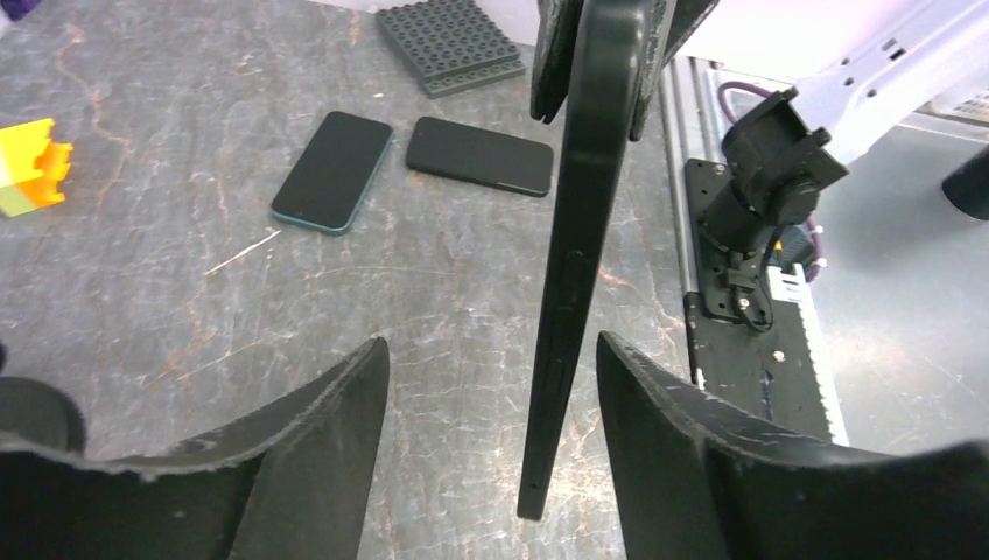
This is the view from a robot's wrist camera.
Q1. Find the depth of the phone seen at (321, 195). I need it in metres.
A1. 0.453 metres from the camera.

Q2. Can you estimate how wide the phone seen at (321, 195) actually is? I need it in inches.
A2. Around 2.8 inches, I'd say.

